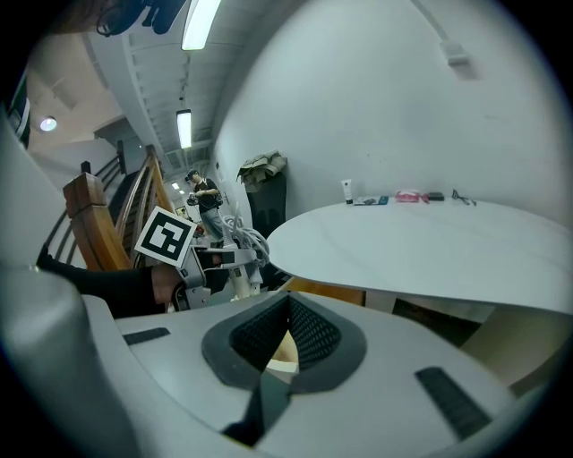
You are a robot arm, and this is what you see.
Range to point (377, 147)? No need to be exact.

50 cm

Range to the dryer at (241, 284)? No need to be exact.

24 cm

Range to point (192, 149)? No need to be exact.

239 cm

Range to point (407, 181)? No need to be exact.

46 cm

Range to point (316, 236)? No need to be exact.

40 cm

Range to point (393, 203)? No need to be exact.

46 cm

